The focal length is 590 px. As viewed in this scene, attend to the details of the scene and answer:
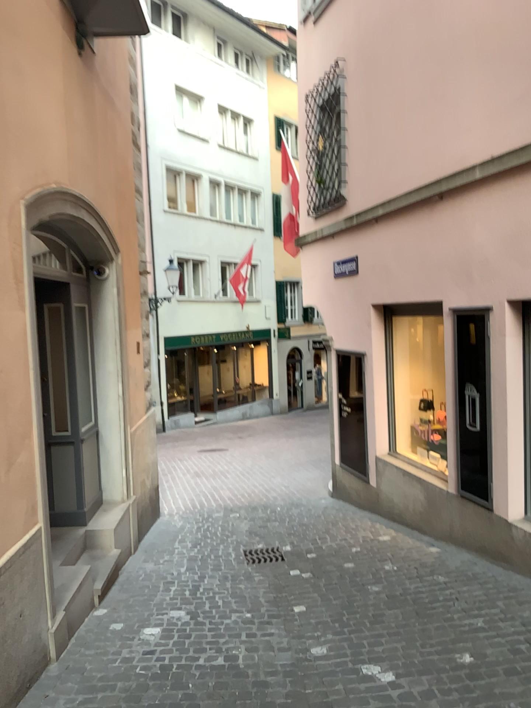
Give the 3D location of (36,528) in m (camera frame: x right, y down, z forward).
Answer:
(-1.25, 0.96, 3.22)

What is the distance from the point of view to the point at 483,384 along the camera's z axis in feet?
15.7

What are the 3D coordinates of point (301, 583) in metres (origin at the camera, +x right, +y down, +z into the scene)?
(0.27, 1.80, 4.61)

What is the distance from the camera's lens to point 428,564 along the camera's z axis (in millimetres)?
4855

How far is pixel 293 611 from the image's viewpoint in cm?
409

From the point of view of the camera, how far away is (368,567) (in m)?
4.89

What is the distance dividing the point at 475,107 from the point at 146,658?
4.56 m

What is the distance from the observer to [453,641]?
3.47m

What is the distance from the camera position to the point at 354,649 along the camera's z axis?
3.47 metres

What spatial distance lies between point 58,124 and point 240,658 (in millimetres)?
3596

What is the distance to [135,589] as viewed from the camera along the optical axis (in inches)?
178

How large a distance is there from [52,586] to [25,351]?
1.49m

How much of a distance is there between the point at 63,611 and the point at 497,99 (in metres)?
4.72

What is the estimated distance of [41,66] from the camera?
3.73 metres

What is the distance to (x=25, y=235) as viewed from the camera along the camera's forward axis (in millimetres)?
3201

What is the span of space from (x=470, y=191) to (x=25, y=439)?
12.4 ft

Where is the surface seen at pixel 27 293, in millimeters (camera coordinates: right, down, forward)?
(-1295, -318, 3211)
